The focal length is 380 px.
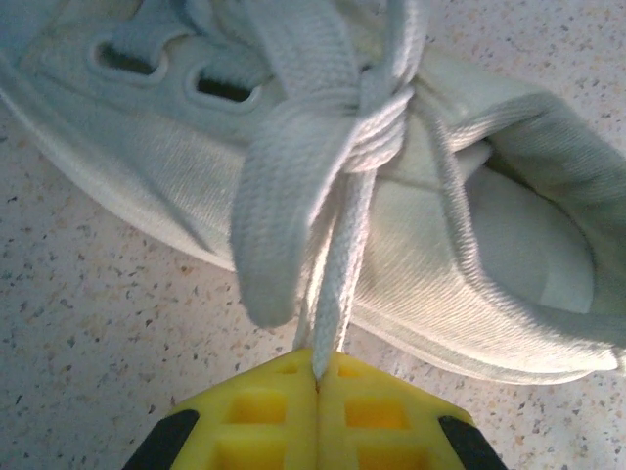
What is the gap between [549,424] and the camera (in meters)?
0.163

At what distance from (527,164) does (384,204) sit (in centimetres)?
5.3

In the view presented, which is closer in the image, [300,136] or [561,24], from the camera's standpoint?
[300,136]

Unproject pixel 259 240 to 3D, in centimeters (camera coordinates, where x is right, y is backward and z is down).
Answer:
(-1.0, -7.5, 0.1)

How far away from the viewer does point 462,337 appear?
0.098 meters

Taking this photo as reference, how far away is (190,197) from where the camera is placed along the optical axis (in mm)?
106

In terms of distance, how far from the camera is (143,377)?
0.138 m

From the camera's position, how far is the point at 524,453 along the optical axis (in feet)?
0.523

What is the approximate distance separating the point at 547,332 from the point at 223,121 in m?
0.091

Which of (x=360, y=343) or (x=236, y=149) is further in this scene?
(x=360, y=343)

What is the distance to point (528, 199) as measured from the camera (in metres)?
0.131

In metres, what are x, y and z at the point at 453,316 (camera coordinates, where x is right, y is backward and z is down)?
(0.034, -0.091, 0.020)

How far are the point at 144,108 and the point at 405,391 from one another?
0.094 metres

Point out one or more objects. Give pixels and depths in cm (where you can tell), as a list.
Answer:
- thin lace strand [337,264]
- knot [377,122]: 7.3 cm

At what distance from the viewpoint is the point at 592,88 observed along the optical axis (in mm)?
190

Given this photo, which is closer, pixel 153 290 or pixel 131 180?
pixel 131 180

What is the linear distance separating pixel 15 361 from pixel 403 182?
0.145 meters

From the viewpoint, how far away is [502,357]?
100 millimetres
